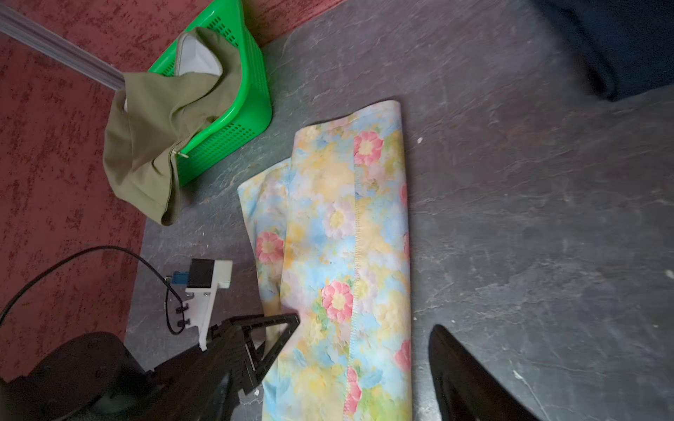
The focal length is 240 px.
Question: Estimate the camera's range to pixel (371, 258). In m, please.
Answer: 0.289m

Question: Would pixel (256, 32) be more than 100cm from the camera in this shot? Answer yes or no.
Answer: No

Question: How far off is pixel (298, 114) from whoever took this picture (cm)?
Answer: 41.8cm

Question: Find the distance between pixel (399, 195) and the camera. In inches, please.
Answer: 11.1in

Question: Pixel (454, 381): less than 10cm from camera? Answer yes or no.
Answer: Yes

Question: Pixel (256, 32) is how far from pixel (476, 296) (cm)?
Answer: 59.6cm

